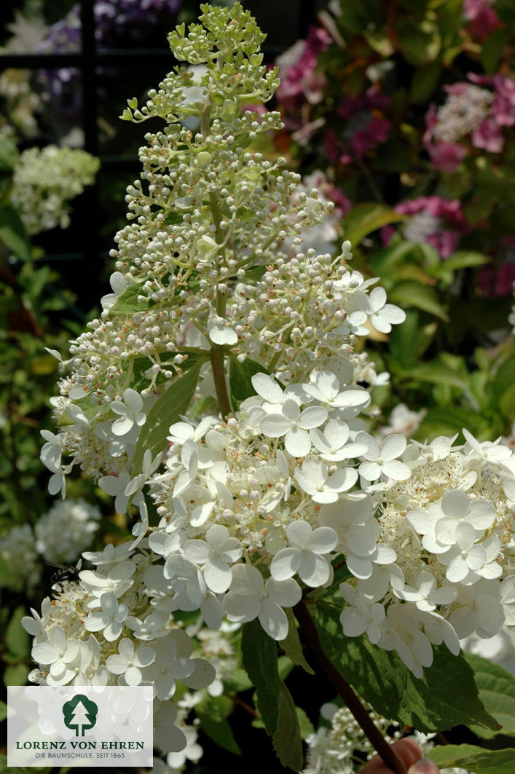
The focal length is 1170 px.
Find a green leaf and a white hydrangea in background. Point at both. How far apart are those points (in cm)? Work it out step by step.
Green leaf: pixel (400, 681), depth ≈ 46.8 cm
White hydrangea in background: pixel (50, 184), depth ≈ 112.2 cm
Gap in the image plane ≈ 40.2 cm
Depth gap = 112.2 - 46.8 = 65.4 cm
Total distance = √(gap in the image plane² + depth gap²) = √(40.2² + 65.4²) = 76.8 cm
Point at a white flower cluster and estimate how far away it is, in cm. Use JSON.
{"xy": [273, 437], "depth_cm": 43.6}
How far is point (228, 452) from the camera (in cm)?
44.0
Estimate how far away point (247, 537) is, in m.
0.425
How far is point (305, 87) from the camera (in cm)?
135.4
